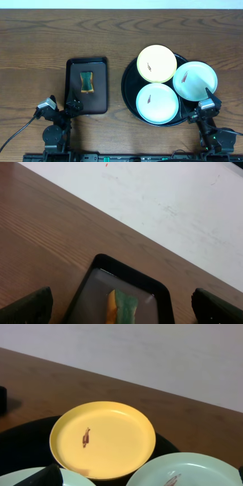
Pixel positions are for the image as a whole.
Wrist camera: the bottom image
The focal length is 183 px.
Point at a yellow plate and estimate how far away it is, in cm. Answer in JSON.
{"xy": [103, 437], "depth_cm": 34.6}
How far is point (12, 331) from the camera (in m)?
0.685
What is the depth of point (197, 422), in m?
0.483
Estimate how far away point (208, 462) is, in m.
0.324
